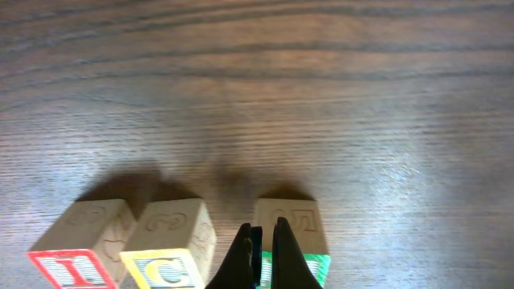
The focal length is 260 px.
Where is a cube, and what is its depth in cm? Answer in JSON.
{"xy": [169, 251], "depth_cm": 10.5}
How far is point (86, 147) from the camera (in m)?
0.117
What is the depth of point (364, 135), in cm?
10.8
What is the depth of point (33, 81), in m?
0.102
